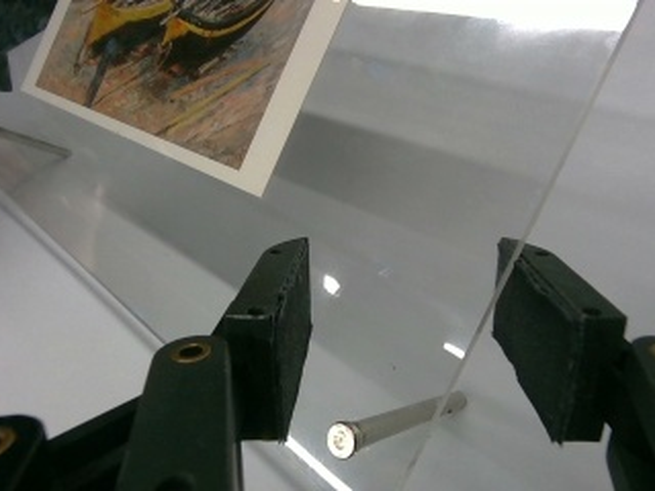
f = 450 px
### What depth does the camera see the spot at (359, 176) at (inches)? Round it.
About 9 inches

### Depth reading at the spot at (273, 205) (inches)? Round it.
About 9 inches

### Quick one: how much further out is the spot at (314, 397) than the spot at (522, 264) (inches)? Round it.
About 3 inches

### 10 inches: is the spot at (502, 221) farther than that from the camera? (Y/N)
N

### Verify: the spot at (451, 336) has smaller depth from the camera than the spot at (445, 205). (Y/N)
Y

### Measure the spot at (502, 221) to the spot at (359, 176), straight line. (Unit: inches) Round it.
About 3 inches

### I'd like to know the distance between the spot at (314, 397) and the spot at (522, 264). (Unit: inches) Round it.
About 4 inches

